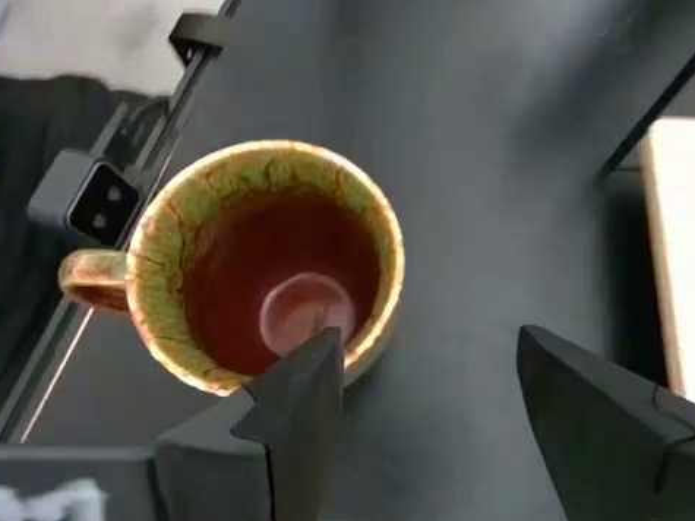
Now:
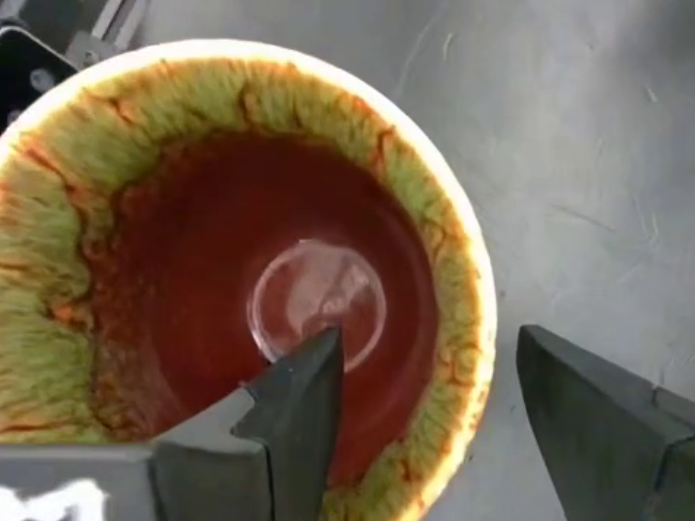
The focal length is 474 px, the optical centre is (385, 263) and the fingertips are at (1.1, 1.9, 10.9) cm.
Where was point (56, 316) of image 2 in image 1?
[172, 294]
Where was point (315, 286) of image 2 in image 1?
[308, 306]
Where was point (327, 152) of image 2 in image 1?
[309, 196]
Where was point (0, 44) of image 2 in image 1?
[95, 174]
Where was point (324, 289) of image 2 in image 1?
[315, 308]
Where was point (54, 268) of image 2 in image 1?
[172, 268]
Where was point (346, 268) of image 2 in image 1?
[328, 292]
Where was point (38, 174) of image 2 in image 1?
[170, 215]
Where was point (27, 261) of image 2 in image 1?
[161, 261]
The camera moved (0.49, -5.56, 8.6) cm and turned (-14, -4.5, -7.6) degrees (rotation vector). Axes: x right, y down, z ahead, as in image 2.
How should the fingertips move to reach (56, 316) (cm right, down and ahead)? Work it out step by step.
Same point in image 1: (172, 294)
Lens distortion: small
Corrected for the turn = (172, 294) rotated by (14, 4.5, 7.6) degrees = (217, 152)
Disparity in y = 152 − 316 = -164 px
Pixels from centre = 152 − 263 = -111 px
Depth = (focal length × move down − pixels from centre × move ahead) / disparity = (474 × (-5.56) − (-111) × 8.6) / (-164) = (-2635.44 − (-954.6)) / (-164) = -1680.84 / (-164) = 10.2 cm
Right of the camera = (x − centre x) × depth / focal length = (56 − 385) × 10.2 / 474 = -7.1 cm
Down from the camera = (y − centre y) × depth / focal length = (316 − 263) × 10.2 / 474 = 1.1 cm
From the fingertips = (right, down, depth) − fingertips = (-7.1, 1.1, 10.2) − (1.1, 1.9, 10.9) = (-8.2, -0.8, -0.7) cm
Is that point where the fingertips would close? no
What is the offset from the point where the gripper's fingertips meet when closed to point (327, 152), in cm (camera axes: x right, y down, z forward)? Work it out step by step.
Same point in image 1: (309, 196)
Lens distortion: small
Corrected for the turn = (309, 196) rotated by (14, 4.5, 7.6) degrees = (361, 65)
Disparity in y = 65 − 152 = -87 px
Pixels from centre = 65 − 263 = -198 px
Depth = (focal length × move down − pixels from centre × move ahead) / disparity = (474 × (-5.56) − (-198) × 8.6) / (-87) = (-2635.44 − (-1702.8)) / (-87) = -932.64 / (-87) = 10.7 cm
Right of the camera = (x − centre x) × depth / focal length = (327 − 385) × 10.7 / 474 = -1.3 cm
Down from the camera = (y − centre y) × depth / focal length = (152 − 263) × 10.7 / 474 = -2.5 cm
From the fingertips = (right, down, depth) − fingertips = (-1.3, -2.5, 10.7) − (1.1, 1.9, 10.9) = (-2.4, -4.4, -0.2) cm
Is that point where the fingertips would close? no
